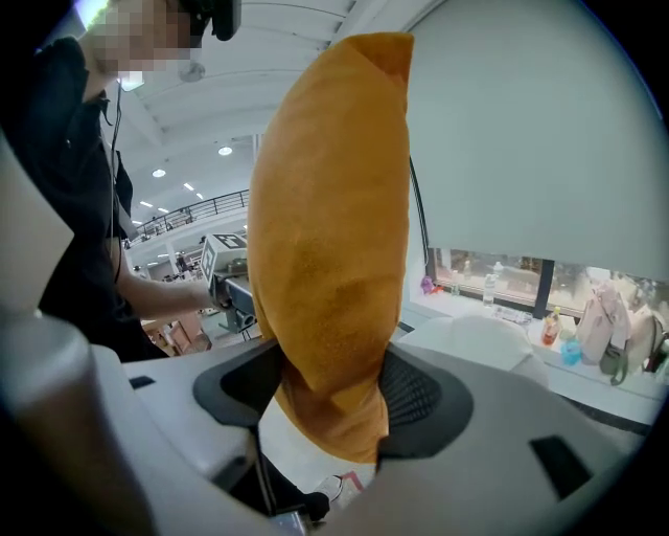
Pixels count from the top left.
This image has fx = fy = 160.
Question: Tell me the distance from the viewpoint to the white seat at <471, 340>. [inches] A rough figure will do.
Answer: Approximately 25 inches.

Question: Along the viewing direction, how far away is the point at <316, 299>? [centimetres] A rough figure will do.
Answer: The camera is 9 centimetres from the point at <316, 299>.

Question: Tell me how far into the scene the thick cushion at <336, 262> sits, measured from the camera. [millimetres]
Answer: Approximately 82 millimetres.

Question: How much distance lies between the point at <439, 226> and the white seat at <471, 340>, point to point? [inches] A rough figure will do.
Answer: Roughly 34 inches.

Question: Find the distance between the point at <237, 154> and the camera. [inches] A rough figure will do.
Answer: 194 inches, roughly.

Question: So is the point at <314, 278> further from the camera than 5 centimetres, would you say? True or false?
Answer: true

